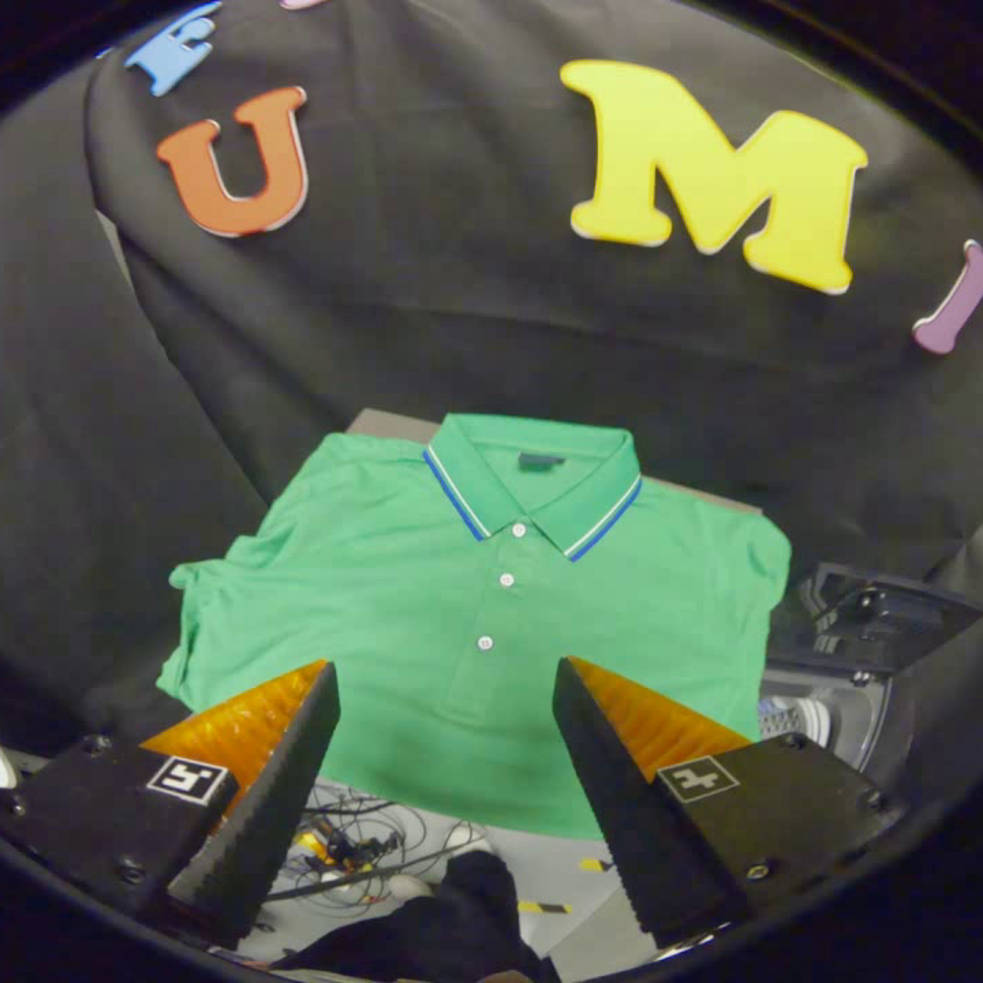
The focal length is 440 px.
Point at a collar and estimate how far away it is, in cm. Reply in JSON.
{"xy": [578, 516], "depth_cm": 29.0}
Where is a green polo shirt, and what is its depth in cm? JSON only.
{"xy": [468, 557], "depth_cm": 28.3}
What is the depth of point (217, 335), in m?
0.748
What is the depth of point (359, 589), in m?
0.269
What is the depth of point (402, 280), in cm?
57.7
